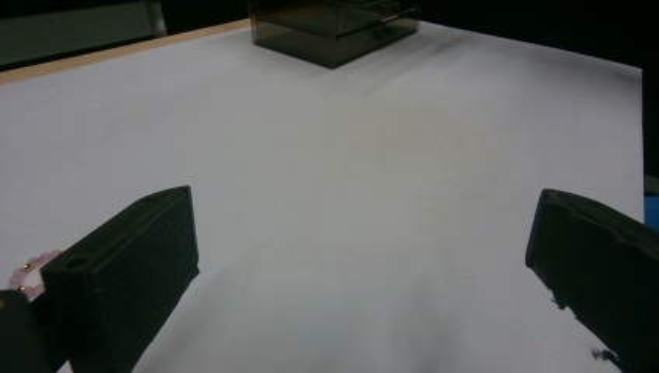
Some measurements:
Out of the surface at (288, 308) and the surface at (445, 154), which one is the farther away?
The surface at (445, 154).
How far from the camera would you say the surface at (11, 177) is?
Roughly 21.5 centimeters.
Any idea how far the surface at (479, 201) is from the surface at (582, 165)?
Roughly 11.2 centimeters.
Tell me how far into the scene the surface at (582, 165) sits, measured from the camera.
Roughly 26.4 centimeters.
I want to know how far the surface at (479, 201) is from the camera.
Roughly 22.3 centimeters.
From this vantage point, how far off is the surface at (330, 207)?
Roughly 21.0 centimeters.
